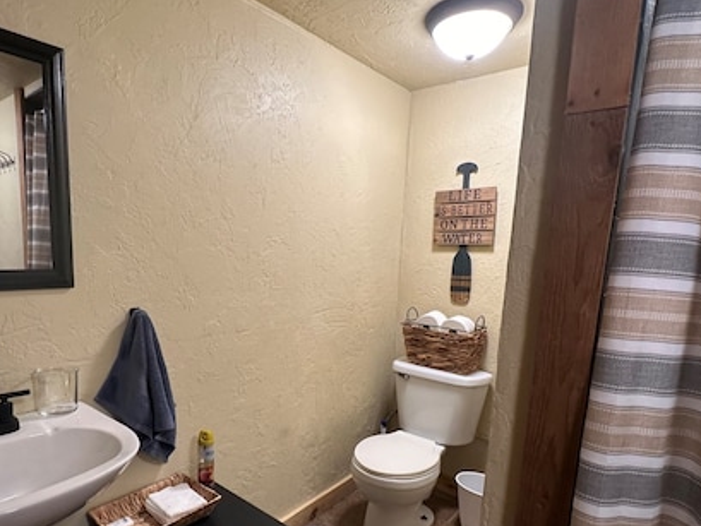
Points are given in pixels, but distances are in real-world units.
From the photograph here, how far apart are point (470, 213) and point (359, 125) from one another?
69 cm

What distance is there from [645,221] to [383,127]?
1.68m

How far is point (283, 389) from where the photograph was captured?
1.77 m

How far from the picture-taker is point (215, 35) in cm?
147

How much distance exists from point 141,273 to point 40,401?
17.9 inches

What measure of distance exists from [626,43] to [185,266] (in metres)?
1.23

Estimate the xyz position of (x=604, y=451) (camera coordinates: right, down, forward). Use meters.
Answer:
(0.41, 0.31, 0.69)

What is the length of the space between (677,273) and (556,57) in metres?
0.43

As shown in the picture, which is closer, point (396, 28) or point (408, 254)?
point (396, 28)

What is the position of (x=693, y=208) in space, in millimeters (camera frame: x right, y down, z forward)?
(518, -75, 709)

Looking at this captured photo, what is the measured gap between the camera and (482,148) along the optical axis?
219 centimetres

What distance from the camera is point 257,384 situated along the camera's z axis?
165 cm

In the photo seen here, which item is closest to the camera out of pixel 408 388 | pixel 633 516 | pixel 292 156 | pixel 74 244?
pixel 633 516

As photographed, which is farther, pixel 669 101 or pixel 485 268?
pixel 485 268

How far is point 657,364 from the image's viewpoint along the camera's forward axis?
2.30ft

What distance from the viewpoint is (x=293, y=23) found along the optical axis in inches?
68.6

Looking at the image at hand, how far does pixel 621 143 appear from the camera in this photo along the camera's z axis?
0.74 meters

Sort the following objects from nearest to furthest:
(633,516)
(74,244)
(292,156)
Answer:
(633,516)
(74,244)
(292,156)

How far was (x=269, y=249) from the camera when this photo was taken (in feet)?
5.52

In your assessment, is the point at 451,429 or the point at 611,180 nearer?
the point at 611,180

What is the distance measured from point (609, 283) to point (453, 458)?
1803 mm

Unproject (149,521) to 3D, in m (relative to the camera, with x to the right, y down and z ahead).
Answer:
(-0.60, 0.77, 1.12)

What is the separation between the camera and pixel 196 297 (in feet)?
4.68
